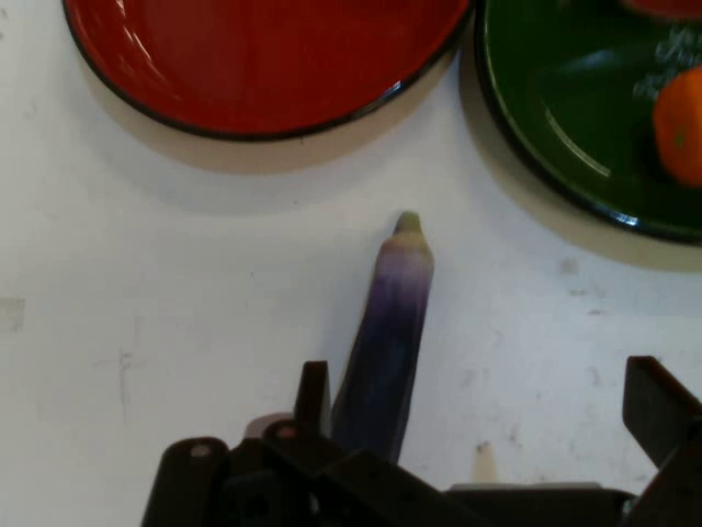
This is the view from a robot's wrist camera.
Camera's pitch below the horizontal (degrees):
73°
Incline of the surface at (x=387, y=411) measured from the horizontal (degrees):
20°
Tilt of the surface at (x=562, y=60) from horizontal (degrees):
5°
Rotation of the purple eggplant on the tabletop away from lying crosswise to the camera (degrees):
75°
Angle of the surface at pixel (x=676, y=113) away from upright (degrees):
7°
